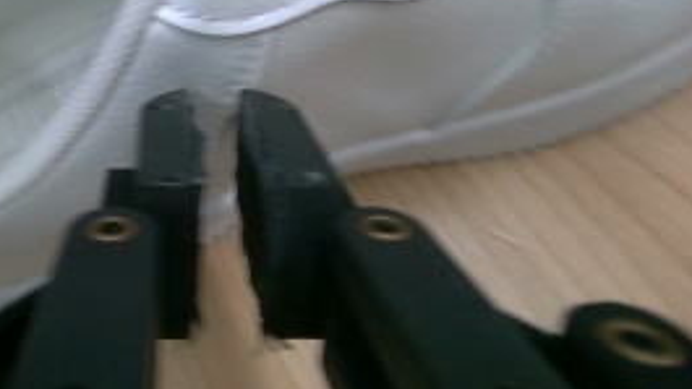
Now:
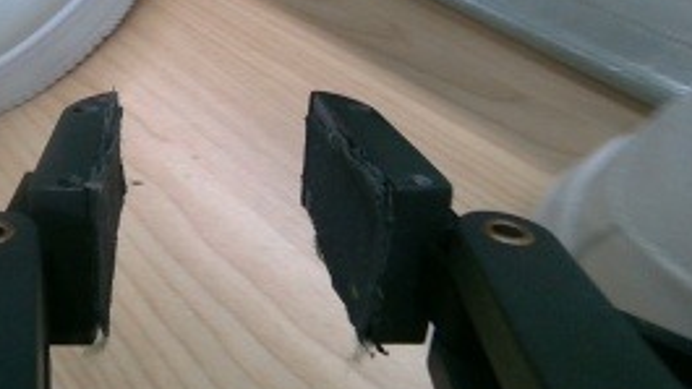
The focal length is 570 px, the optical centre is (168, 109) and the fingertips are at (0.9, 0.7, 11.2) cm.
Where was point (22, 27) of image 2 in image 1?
[625, 60]
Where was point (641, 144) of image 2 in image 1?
out of view
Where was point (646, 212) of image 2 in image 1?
out of view
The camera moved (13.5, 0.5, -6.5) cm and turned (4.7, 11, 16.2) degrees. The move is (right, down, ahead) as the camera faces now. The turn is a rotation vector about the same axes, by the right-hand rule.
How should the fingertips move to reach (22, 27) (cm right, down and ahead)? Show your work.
Match in image 1: (625, 60)
Lens distortion: small
With the camera's turn undone = (625, 60) rotated by (-4.7, -11, -16.2) degrees = (444, 14)
Parallax in x = 444 - 22 = 422 px
Pixels from centre = 444 - 168 = 276 px
Depth = (focal length * move right - pixels from centre * move ahead) / parallax = (570 * 13.5 - 276 * (-6.5)) / 422 = (7695 - (-1794)) / 422 = 9489 / 422 = 22.5 cm
Right of the camera = (x - centre x) * depth / focal length = (22 - 168) * 22.5 / 570 = -5.8 cm
Down from the camera = (y - centre y) * depth / focal length = (27 - 109) * 22.5 / 570 = -3.2 cm
From the fingertips = (right, down, depth) - fingertips = (-5.8, -3.2, 22.5) - (0.9, 0.7, 11.2) = (-6.7, -3.9, 11.3) cm
Between the fingers? no
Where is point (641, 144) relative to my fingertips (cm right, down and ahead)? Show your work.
Match in image 1: out of view, so can't triangulate
Depth ≈ 11.9 cm
Right of the camera = (x - centre x) * depth / focal length = (641 - 168) * 11.9 / 570 = 9.9 cm
Down from the camera = (y - centre y) * depth / focal length = (144 - 109) * 11.9 / 570 = 0.7 cm
From the fingertips = (right, down, depth) - fingertips = (9.9, 0.7, 11.9) - (0.9, 0.7, 11.2) = (9.0, 0.0, 0.7) cm
Between the fingers? no
